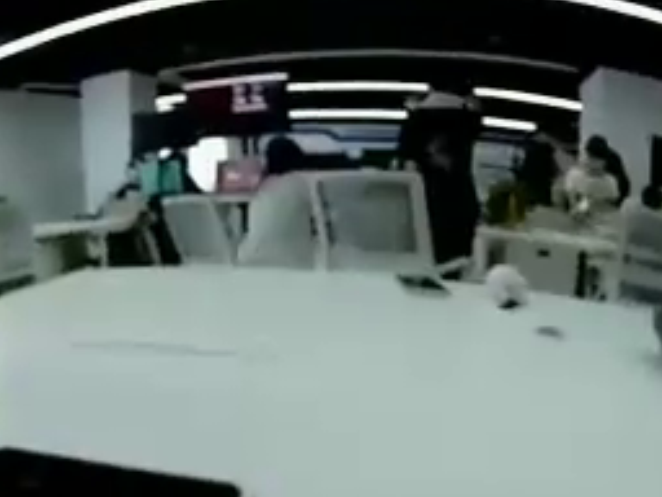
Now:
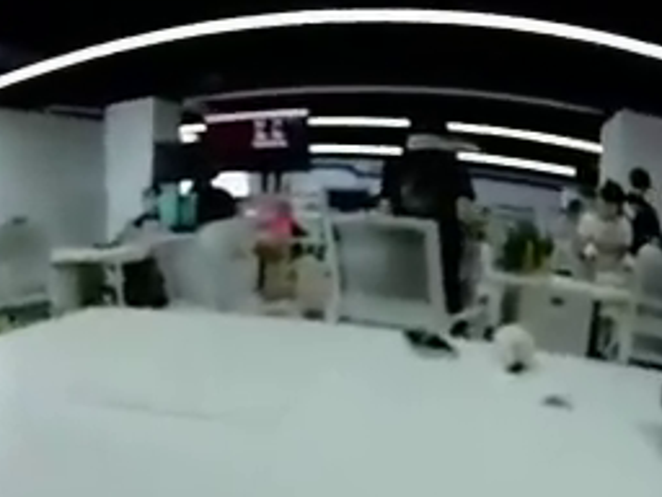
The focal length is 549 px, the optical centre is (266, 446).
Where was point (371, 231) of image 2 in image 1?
[356, 186]
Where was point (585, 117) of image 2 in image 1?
[564, 76]
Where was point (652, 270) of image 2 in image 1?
[637, 221]
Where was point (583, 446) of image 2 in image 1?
[579, 369]
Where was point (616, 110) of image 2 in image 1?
[595, 68]
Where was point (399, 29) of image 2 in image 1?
out of view
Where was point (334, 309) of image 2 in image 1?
[324, 262]
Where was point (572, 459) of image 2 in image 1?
[570, 379]
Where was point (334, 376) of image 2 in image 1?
[333, 315]
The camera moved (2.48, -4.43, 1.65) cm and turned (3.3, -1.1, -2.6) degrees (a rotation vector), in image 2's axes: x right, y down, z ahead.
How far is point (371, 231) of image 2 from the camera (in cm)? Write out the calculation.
Same point in image 1: (356, 186)
Lens distortion: too large to triangulate
Estimated depth: about 179.4 cm
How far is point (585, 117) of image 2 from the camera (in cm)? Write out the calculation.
Same point in image 1: (564, 76)
Lens distortion: too large to triangulate
Estimated depth: about 443.4 cm
